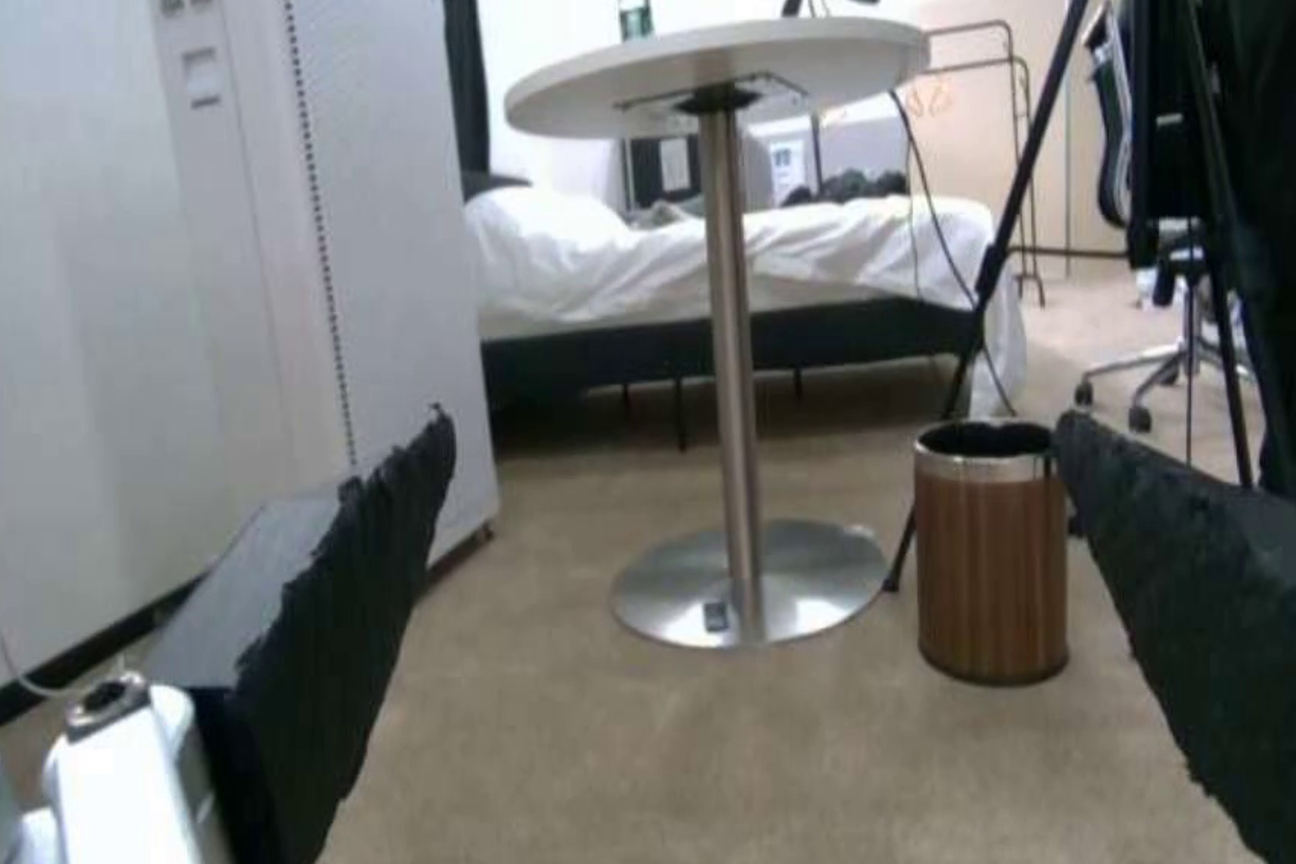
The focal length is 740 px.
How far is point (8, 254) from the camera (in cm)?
134.6
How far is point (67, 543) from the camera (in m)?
1.420
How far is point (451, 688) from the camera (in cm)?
125.4
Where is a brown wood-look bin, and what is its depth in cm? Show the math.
Pixel: (989, 489)
Endpoints: (918, 553), (1065, 552)
Size in pixels = √((1065 − 918)² + (553 − 552)²) = 147 px
Actual size ≈ 20.5 cm
Distance = focal length × actual size / size in pixels = 740 × 20.5 / 147 = 103.2 cm
